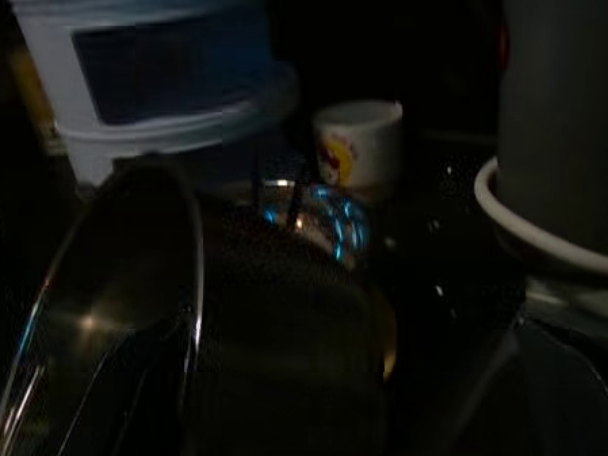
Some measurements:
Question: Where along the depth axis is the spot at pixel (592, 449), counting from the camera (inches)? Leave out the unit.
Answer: 3.1

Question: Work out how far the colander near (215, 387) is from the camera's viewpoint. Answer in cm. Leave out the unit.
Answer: 10.1

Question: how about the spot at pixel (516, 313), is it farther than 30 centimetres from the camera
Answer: yes

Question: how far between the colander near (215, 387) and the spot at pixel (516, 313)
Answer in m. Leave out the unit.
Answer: 0.341

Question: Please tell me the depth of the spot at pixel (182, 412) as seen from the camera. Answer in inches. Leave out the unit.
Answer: 3.6

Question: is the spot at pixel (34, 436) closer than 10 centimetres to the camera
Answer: no

